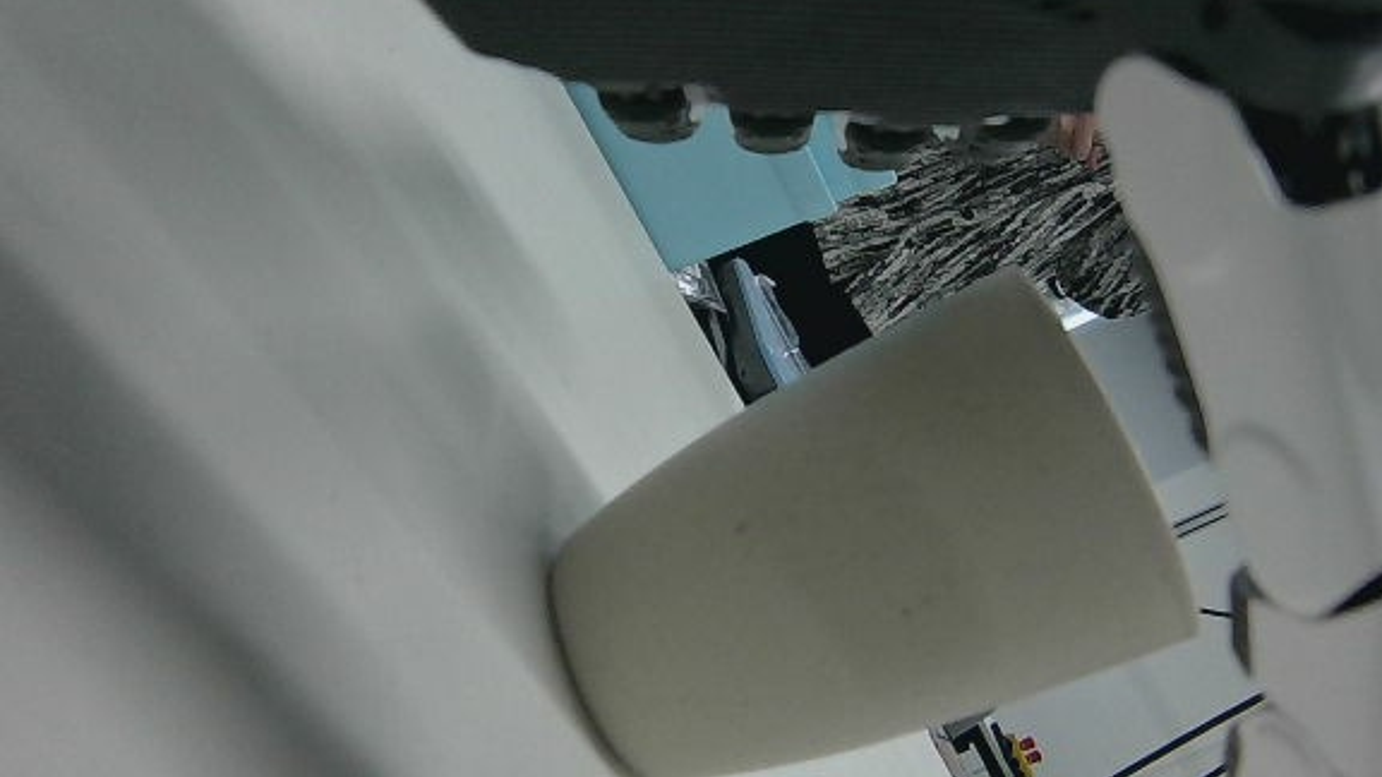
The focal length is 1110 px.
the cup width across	0.067 metres
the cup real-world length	0.107 metres
